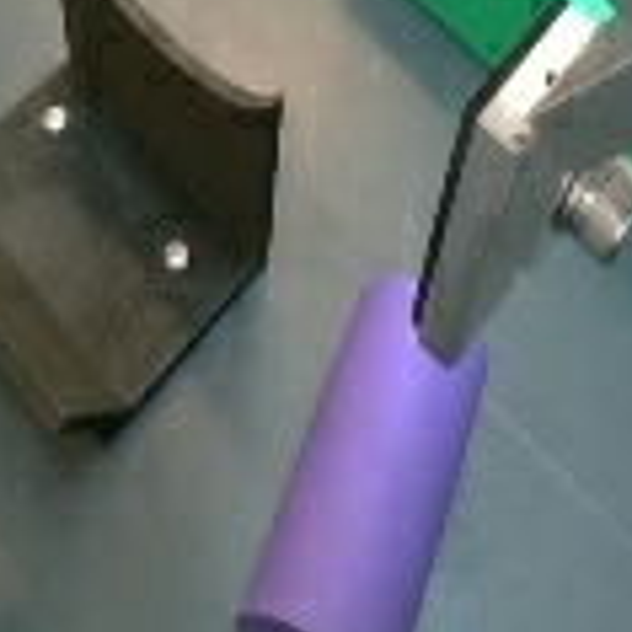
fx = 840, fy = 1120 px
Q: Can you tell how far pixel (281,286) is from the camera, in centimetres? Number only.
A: 33.9
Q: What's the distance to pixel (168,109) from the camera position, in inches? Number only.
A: 12.8
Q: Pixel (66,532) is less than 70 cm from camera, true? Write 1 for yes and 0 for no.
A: 1
